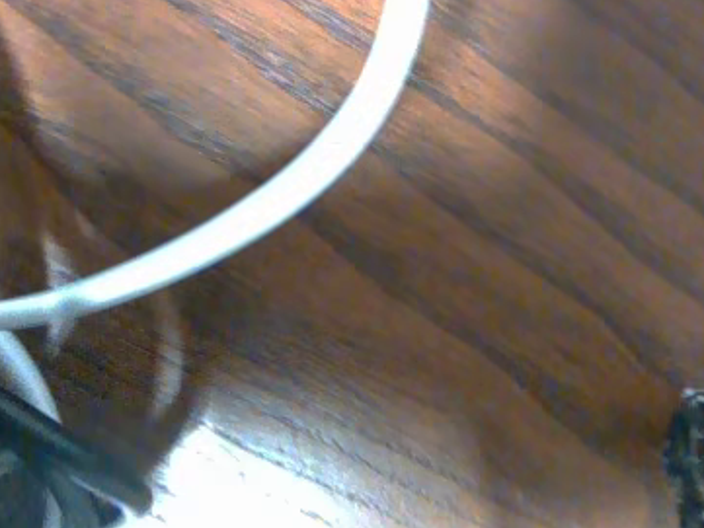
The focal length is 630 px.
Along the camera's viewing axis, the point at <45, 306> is nine centimetres out.
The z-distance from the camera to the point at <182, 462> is ten centimetres.
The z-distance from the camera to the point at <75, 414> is ten centimetres.
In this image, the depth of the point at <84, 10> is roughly nine centimetres.
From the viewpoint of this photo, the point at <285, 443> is ten centimetres away.
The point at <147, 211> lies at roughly nine centimetres from the camera.
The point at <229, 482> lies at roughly ten centimetres from the camera.
